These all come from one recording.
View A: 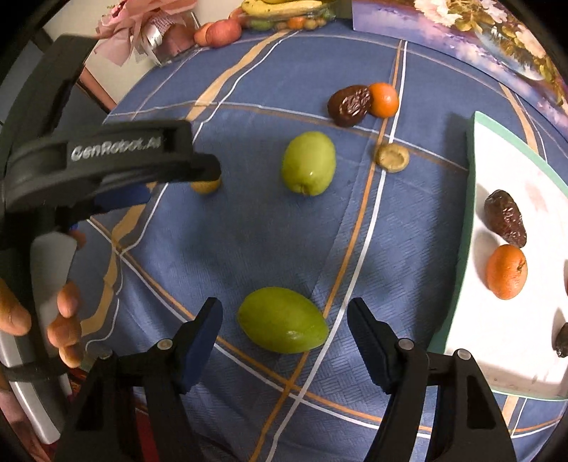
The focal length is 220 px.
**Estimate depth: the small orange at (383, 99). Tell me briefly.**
The depth is 14.4 cm.

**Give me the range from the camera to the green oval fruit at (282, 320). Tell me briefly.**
About 11.0 cm from the camera.

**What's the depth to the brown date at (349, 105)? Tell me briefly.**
Its depth is about 14.6 cm.

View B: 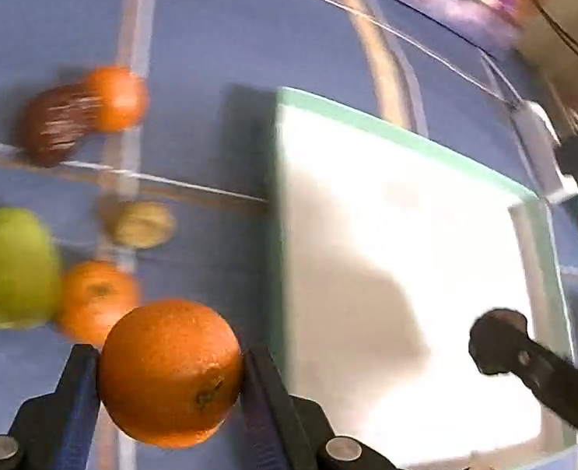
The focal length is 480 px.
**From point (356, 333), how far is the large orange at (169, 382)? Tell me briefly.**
Roughly 18.3 cm in a straight line.

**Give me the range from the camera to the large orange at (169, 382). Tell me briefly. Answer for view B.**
Roughly 9.6 cm from the viewpoint.

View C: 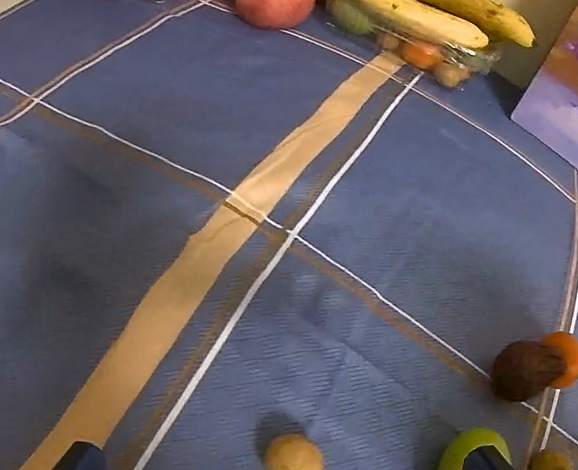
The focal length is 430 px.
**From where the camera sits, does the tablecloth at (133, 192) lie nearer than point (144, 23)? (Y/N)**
Y

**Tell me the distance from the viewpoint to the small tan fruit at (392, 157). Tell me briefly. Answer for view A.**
Close to 13.7 cm.

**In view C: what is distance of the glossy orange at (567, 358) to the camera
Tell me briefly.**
Close to 20.8 cm.

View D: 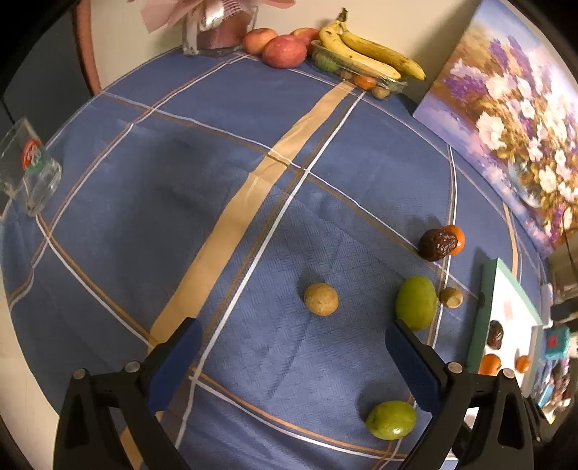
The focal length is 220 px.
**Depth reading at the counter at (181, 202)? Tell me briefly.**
That's 17.8 cm.

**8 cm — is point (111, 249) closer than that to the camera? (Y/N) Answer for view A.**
N

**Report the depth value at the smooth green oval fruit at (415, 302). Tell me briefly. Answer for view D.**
It's roughly 16.1 cm from the lens.

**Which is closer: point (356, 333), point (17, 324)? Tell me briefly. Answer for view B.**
Point (17, 324) is the nearer one.

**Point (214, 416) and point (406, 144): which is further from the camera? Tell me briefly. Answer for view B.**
Point (406, 144) is the farther one.

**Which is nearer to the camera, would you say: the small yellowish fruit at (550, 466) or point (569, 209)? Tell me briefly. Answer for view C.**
The small yellowish fruit at (550, 466), I think.

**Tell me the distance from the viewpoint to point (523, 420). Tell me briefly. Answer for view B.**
Point (523, 420) sits about 33.4 cm away.

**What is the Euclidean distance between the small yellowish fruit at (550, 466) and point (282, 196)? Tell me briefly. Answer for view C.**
Best guess: 22.8 cm.

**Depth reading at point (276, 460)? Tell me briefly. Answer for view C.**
16.1 cm.

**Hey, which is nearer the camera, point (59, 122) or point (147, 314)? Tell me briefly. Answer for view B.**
Going with point (147, 314).

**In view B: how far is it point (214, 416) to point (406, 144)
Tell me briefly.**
It comes to 27.4 cm.

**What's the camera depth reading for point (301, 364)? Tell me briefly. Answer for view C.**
20.6 cm.

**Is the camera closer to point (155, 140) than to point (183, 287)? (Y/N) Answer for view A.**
Y

